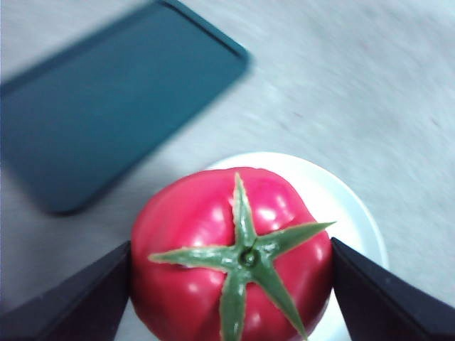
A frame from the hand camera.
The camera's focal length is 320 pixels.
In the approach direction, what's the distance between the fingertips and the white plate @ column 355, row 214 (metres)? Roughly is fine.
0.16 metres

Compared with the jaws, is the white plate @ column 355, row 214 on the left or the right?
Right

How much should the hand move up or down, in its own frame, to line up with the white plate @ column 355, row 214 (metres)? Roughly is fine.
0.07 metres down

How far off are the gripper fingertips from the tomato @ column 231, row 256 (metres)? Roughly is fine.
0.02 metres

